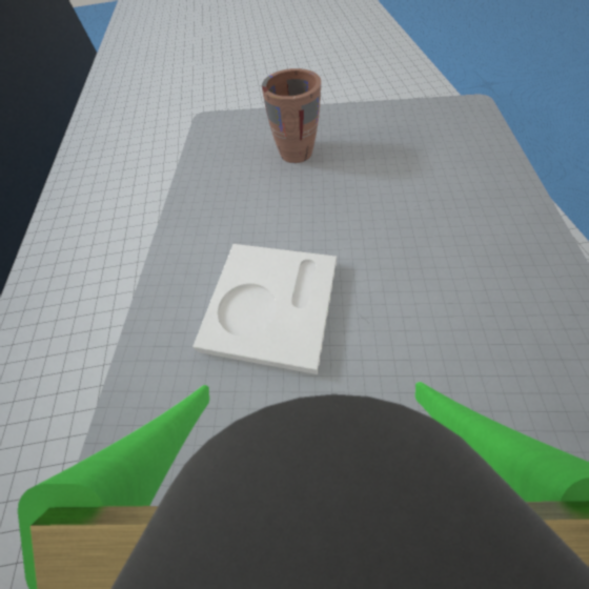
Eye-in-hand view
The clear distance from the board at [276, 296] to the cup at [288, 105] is 0.133 m.
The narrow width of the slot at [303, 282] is 0.014 m.
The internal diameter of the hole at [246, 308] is 0.049 m.
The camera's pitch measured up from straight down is 30°.
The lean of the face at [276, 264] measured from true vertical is 90°.
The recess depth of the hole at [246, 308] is 0.005 m.
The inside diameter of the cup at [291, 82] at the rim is 0.050 m.
